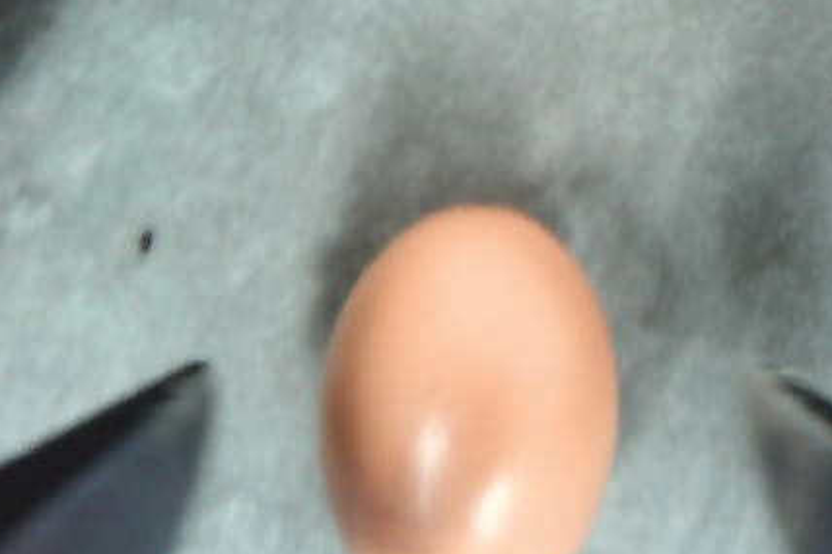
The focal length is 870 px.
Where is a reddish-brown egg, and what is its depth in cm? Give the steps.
Position in the image: (467, 415)
Edges: (321, 419), (617, 419)
Span in pixels = 617 - 321 = 296 px
True span: about 4.2 cm
Depth = focal length * true span / span in pixels = 870 * 4.2 / 296 = 12.3 cm
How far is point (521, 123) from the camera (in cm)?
14.8
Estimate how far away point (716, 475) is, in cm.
14.6
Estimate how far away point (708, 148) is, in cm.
14.6
